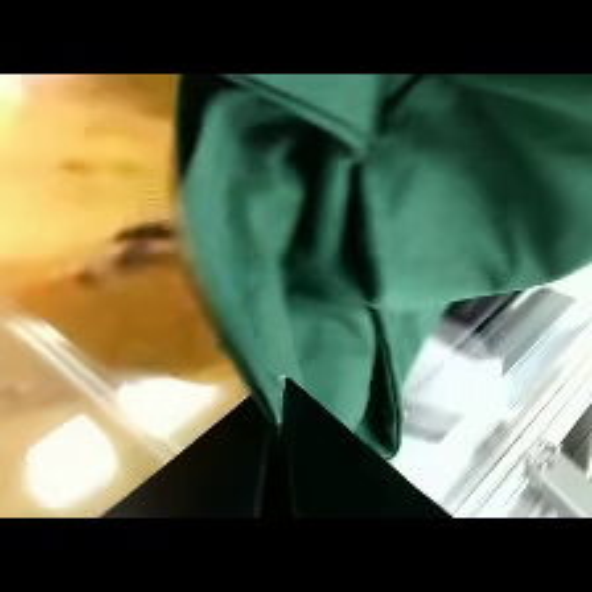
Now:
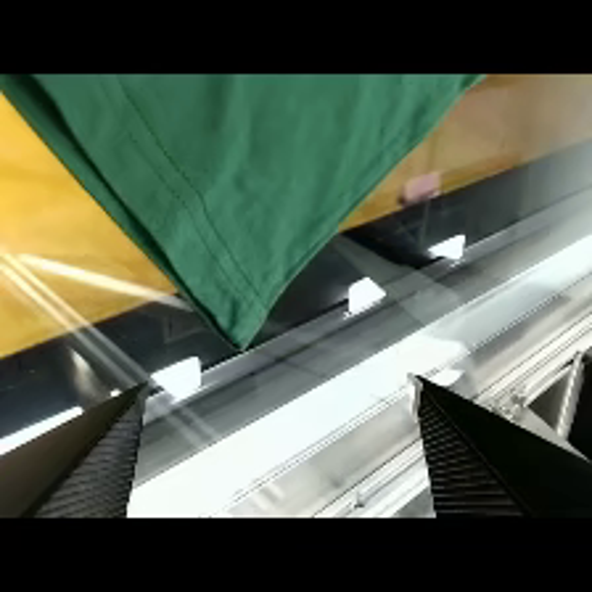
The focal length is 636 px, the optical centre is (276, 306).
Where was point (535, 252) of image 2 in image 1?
[549, 315]
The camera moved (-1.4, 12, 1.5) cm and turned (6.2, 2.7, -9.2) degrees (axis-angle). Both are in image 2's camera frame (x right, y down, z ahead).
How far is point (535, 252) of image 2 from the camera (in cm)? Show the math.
In image 1: (549, 315)
Lens distortion: small
With the camera's turn undone = (549, 315) rotated by (-6.2, -2.7, 9.2) degrees = (507, 424)
Parallax in y = 424 - 252 = 172 px
Pixels from centre = 424 - 306 = 118 px
Depth = (focal length * move down - pixels from centre * move ahead) / parallax = (636 * 12 - 118 * 1.5) / 172 = (7632 - 177) / 172 = 7455 / 172 = 43.3 cm
